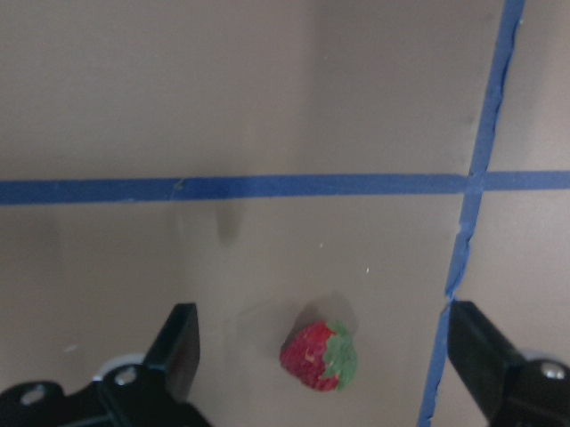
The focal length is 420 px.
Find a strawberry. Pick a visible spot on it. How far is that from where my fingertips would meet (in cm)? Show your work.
Where the fingertips would meet: at (322, 313), depth ≈ 15.9 cm
Strawberry: at (319, 356), depth ≈ 18.6 cm
Ahead = object depth − fingertip depth = 18.6 − 15.9 = 2.7 cm
Right of the fingertips ≈ 0.1 cm
Down from the fingertips ≈ 2.6 cm
Distance = √(ahead² + right² + down²) = √(2.7² + 0.1² + 2.6²) = 3.7 cm
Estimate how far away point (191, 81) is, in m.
0.16
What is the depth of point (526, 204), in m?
0.21
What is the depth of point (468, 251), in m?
0.21
